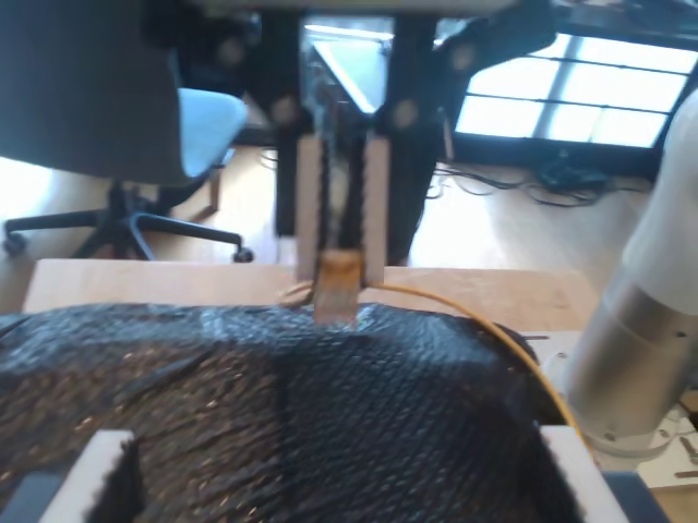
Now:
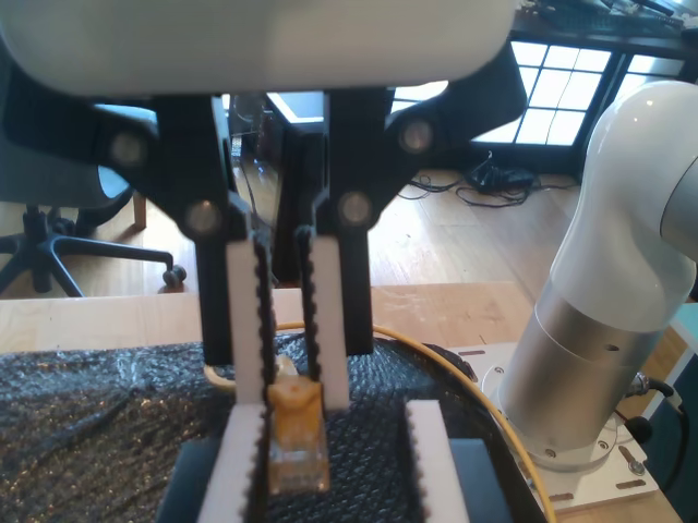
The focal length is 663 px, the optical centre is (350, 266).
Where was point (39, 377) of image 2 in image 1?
[133, 325]
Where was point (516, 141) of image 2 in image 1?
[591, 140]
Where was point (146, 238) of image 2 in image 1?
[218, 221]
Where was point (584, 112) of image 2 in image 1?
[664, 114]
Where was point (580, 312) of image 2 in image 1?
[651, 297]
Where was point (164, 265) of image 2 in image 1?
[233, 246]
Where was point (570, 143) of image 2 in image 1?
[649, 145]
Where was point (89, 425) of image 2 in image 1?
[177, 370]
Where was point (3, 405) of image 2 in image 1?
[101, 348]
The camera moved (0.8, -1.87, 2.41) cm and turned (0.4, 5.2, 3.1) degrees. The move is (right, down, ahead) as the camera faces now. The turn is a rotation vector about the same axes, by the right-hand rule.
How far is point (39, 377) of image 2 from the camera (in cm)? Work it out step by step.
In image 1: (133, 325)
Lens distortion: small
Corrected for the turn = (133, 325) rotated by (-0.4, -5.2, -3.1) degrees = (68, 346)
Disparity in y = 346 - 377 = -31 px
Pixels from centre = 346 - 266 = 80 px
Depth = (focal length * move down - pixels from centre * move ahead) / disparity = (663 * (-1.87) - 80 * 2.41) / (-31) = (-1239.81 - 192.8) / (-31) = -1432.61 / (-31) = 46.2 cm
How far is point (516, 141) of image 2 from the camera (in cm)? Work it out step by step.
In image 1: (591, 140)
Lens distortion: small
Corrected for the turn = (591, 140) rotated by (-0.4, -5.2, -3.1) degrees = (518, 137)
Disparity in y = 137 - 141 = -4 px, too small to triangulate
Estimated depth: about 290.5 cm
